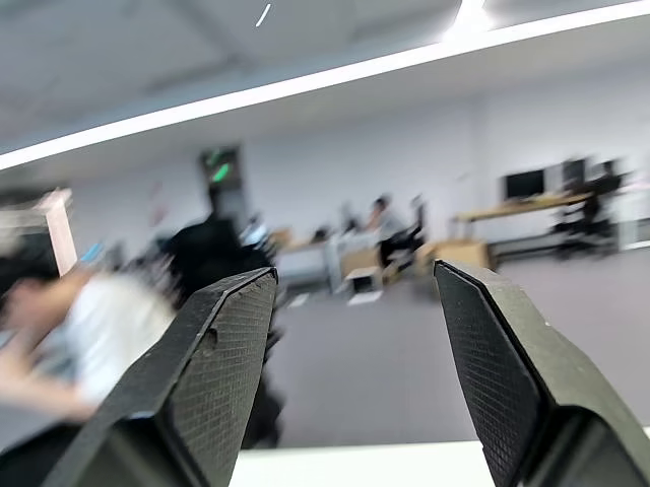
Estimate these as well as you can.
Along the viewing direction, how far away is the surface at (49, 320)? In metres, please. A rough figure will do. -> 0.83 metres.
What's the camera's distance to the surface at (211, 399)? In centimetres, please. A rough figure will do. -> 6 centimetres.
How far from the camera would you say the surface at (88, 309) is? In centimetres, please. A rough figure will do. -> 84 centimetres.
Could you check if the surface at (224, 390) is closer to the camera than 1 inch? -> No.
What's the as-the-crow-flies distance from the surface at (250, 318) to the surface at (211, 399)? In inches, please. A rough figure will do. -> 1 inch.
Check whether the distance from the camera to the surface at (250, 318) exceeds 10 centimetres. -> No.
